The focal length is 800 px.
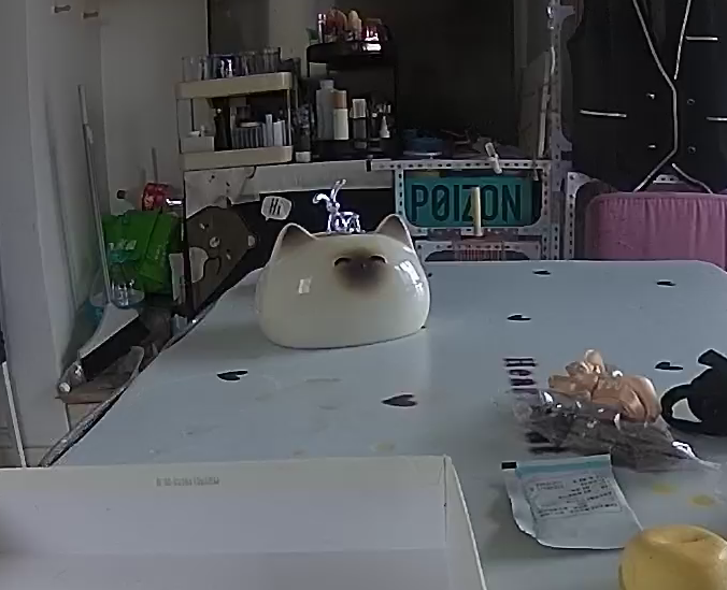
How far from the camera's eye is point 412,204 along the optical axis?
6.989 ft

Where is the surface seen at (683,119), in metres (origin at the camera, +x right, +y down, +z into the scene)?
(0.814, -0.481, 1.949)

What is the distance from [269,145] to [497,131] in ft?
2.359

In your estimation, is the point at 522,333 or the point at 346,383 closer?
the point at 346,383

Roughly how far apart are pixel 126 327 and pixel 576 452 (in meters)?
2.044

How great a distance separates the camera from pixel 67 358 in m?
2.328

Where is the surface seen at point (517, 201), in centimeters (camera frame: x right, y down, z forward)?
(40.3, -25.4, 210.1)

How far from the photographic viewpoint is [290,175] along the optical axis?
87.26 inches

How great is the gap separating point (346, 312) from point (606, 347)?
0.841ft

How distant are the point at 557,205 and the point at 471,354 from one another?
1418mm

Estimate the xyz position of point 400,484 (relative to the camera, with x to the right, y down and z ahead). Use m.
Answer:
(0.018, 0.095, 0.395)

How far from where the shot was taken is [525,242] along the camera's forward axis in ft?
6.934

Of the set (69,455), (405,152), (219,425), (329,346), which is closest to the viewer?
(69,455)

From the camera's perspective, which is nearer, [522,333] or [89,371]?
[522,333]

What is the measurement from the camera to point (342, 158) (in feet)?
7.244

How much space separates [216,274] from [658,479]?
194.4 centimetres

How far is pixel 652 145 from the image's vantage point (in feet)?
6.479

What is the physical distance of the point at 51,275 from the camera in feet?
7.405

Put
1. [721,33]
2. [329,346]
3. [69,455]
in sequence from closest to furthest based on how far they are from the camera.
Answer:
[69,455] < [329,346] < [721,33]

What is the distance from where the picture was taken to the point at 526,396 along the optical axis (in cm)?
63.4

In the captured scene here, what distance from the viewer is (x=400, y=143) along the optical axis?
7.434ft

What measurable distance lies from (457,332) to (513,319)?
82 mm
